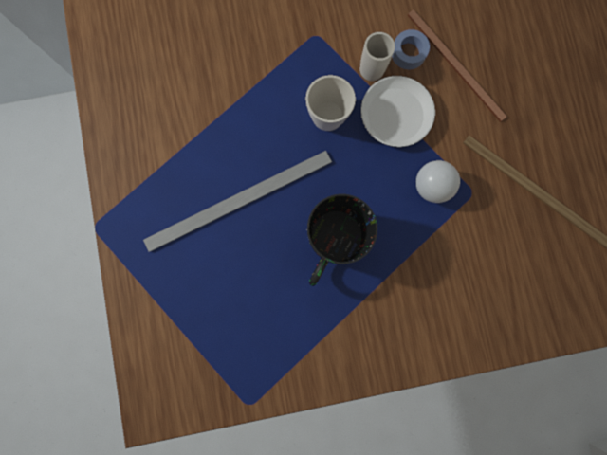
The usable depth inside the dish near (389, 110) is 0.014 metres.
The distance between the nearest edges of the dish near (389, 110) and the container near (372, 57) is 0.008 metres.
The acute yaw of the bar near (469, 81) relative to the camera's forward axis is 39°.
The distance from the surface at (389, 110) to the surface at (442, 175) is 0.134 metres.
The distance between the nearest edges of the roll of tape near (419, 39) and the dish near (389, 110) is 0.023 metres.
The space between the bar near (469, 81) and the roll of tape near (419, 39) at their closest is 0.012 metres.
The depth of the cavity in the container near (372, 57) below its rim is 0.056 metres.
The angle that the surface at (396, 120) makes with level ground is 0°.
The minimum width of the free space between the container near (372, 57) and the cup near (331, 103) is 0.045 metres.
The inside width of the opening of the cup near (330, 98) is 0.060 metres.
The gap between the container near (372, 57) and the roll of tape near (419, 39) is 0.016 metres.
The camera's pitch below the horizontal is 83°.
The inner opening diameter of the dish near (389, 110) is 0.100 metres.
